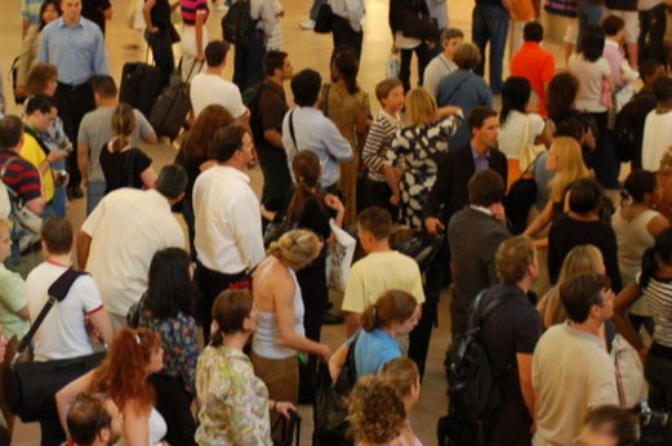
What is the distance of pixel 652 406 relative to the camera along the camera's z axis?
7.75 metres

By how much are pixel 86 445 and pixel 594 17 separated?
9785 millimetres

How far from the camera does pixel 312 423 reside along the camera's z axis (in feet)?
30.3

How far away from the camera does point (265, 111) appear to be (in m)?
11.1

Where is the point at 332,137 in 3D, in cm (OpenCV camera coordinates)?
(-2, -47, 1019)

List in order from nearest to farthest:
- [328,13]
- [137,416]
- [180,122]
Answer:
[137,416] < [180,122] < [328,13]

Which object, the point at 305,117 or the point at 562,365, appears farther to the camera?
the point at 305,117

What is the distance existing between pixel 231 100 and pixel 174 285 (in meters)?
3.68

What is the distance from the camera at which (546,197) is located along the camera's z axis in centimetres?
1008

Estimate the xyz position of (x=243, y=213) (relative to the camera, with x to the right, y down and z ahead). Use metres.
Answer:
(-0.44, -0.05, 8.75)

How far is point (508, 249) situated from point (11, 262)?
3.00 m

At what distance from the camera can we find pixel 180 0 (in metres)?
14.6

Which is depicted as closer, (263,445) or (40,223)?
(263,445)

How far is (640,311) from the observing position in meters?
8.39

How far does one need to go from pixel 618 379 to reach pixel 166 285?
1.85 m

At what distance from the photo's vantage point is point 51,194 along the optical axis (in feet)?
33.3

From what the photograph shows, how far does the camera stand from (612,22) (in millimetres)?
12292

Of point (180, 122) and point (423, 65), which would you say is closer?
point (180, 122)

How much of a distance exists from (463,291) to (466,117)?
214 cm

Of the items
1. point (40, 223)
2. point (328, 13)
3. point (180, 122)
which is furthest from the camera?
point (328, 13)

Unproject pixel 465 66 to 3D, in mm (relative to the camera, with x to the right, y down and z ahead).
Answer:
(802, -971, 11427)

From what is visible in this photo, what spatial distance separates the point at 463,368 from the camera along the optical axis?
7.64m

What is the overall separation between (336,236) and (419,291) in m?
1.14
